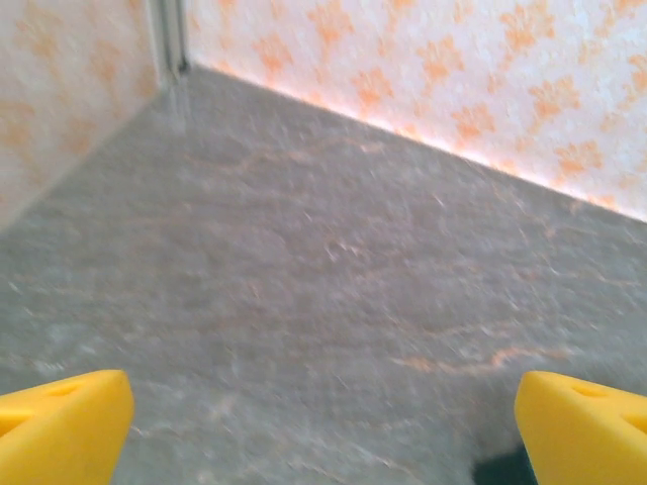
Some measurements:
Judging from the image, how far is the spot at pixel [551, 120] from the spot at pixel [430, 35]?
A. 0.335 m
B. 0.184 m
B
How far is the spot at pixel [319, 253] located from the spot at pixel [529, 343]?
A. 0.215 m
B. 0.467 m
C. 0.046 m
D. 0.099 m
A
Is it more than 0.2 m from the camera to the spot at pixel [529, 343]?
A. No
B. Yes
B
How far is the spot at pixel [527, 43] from me, looking through this camera?
A. 0.200 m
B. 0.439 m
B
